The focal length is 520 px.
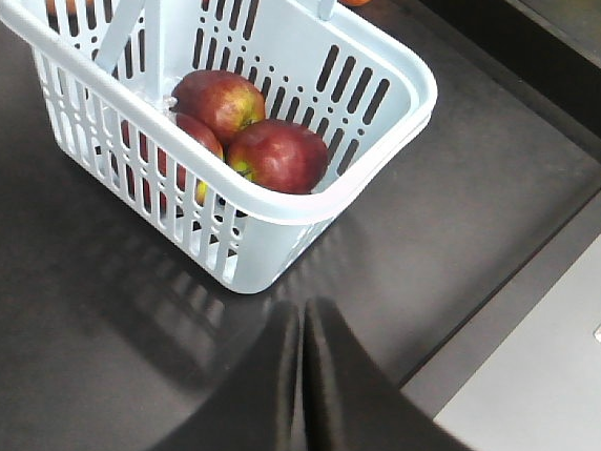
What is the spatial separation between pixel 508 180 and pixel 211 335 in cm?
36.0

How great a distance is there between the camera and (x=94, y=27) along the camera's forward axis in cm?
41.8

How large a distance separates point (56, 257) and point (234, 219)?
0.148m

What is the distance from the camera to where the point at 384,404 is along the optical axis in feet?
0.250

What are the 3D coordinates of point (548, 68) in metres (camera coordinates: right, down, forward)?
(0.314, -0.198, 0.652)

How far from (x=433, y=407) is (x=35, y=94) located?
416mm

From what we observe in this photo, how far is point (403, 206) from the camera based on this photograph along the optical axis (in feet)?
1.634

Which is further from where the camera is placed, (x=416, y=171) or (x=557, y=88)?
(x=557, y=88)

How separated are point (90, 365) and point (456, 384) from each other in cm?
23.2

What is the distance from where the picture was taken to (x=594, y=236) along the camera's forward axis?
0.425m

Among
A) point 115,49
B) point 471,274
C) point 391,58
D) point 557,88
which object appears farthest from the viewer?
point 557,88

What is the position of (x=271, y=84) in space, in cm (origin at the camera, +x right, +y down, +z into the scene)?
(-2.6, -12.5, 45.7)

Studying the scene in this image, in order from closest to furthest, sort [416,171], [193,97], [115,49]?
[115,49]
[193,97]
[416,171]

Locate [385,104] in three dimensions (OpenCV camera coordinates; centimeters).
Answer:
(6.6, -9.4, 40.0)

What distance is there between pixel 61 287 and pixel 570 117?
1.994 feet

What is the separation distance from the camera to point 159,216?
38.4cm

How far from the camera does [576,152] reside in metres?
0.613

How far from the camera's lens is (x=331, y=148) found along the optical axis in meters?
0.481

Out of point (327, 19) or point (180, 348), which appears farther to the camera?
point (327, 19)

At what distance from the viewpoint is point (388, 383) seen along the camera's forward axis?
0.084 metres

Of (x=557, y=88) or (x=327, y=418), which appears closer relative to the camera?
(x=327, y=418)

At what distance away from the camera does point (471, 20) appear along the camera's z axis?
69.8 centimetres

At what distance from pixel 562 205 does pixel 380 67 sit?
290 millimetres
